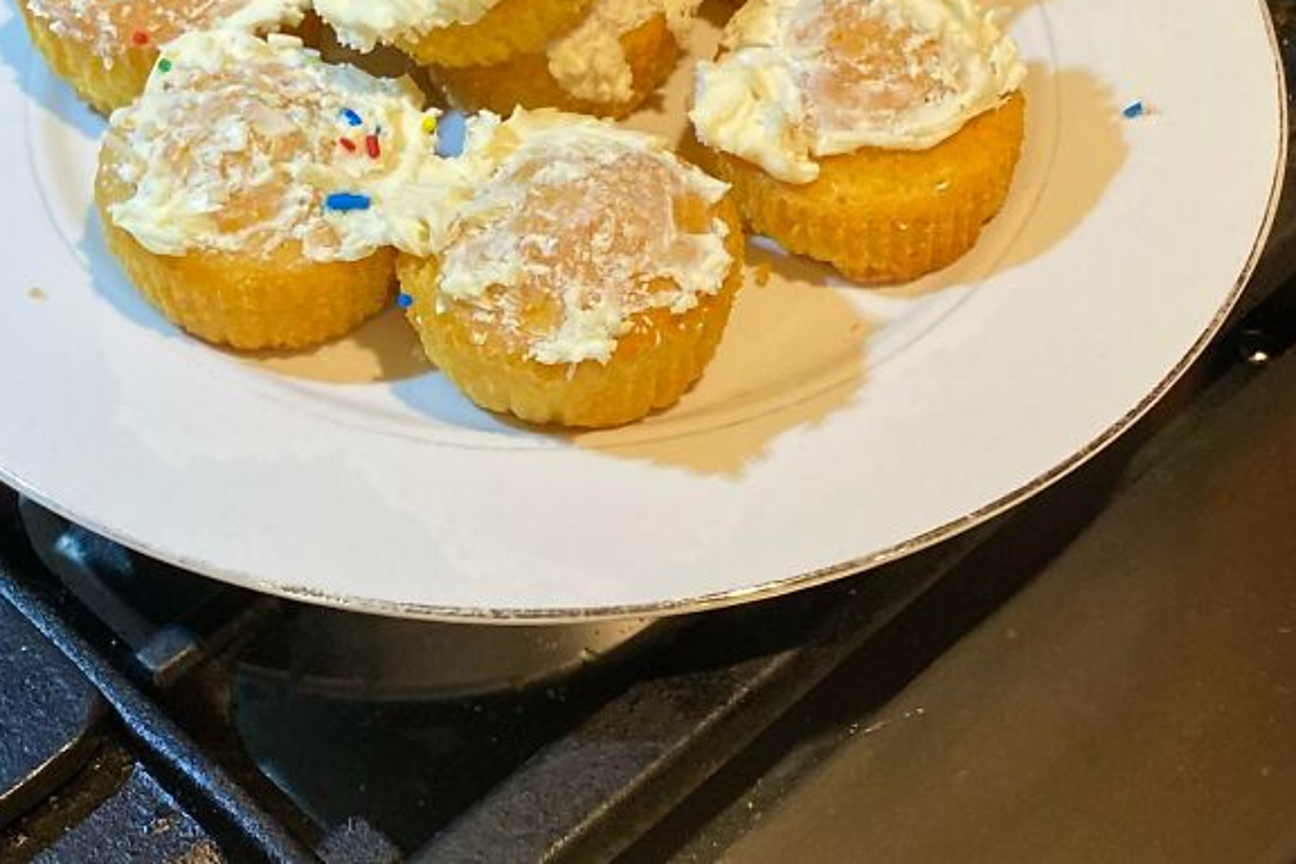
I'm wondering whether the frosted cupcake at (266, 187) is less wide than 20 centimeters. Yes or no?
Yes.

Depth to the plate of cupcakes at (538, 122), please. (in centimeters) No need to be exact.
51 centimeters.

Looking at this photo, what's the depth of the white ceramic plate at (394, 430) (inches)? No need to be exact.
19 inches.

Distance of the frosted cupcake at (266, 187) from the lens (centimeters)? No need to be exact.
50 centimeters.

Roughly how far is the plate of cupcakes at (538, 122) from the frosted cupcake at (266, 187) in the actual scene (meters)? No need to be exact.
0.05 meters.

